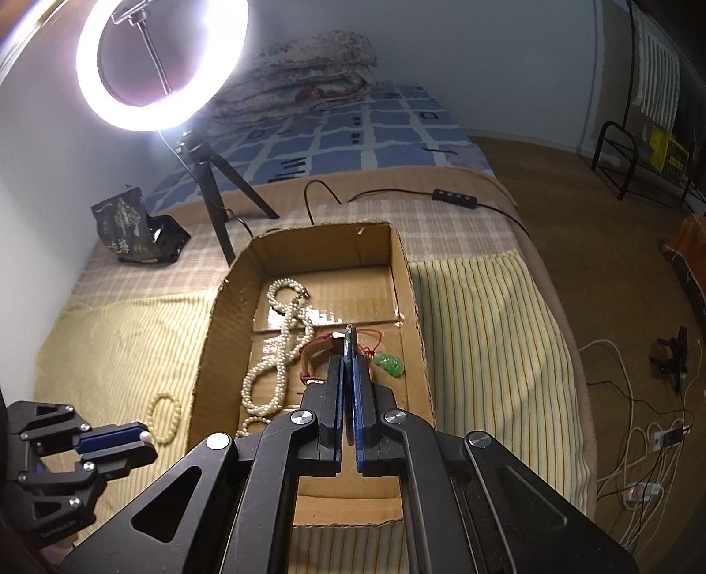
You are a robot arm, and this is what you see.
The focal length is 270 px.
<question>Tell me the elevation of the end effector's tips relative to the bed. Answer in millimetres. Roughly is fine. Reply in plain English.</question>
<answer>The fingertips are 107 mm off the bed.</answer>
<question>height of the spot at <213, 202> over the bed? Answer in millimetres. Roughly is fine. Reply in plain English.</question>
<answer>The spot at <213, 202> is 81 mm above the bed.</answer>
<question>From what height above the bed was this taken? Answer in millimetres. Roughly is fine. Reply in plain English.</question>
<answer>The lens's height over the bed is 230 mm.</answer>
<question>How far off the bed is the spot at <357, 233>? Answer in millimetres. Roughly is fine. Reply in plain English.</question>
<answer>Measured up from the bed, the spot at <357, 233> is at 51 mm.</answer>
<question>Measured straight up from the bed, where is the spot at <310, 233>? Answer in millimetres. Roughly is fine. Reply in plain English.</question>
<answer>Measured up from the bed, the spot at <310, 233> is at 56 mm.</answer>
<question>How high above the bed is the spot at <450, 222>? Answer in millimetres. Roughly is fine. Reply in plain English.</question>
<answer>Measured up from the bed, the spot at <450, 222> is at 0 mm.</answer>
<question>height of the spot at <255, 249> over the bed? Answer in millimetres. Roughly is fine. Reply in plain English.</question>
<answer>Measured up from the bed, the spot at <255, 249> is at 50 mm.</answer>
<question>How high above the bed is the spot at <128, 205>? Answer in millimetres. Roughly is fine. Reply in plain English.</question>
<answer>The spot at <128, 205> is 123 mm above the bed.</answer>
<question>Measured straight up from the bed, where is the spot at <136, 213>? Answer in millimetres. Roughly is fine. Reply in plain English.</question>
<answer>Relative to the bed, the height of the spot at <136, 213> is 105 mm.</answer>
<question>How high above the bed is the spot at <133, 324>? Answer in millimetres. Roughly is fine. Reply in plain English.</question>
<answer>Measured up from the bed, the spot at <133, 324> is at 0 mm.</answer>
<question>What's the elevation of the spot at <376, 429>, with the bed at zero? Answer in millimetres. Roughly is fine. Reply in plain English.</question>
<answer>Relative to the bed, the height of the spot at <376, 429> is 146 mm.</answer>
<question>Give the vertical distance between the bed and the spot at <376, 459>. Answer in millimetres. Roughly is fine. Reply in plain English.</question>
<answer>The spot at <376, 459> is 150 mm above the bed.</answer>
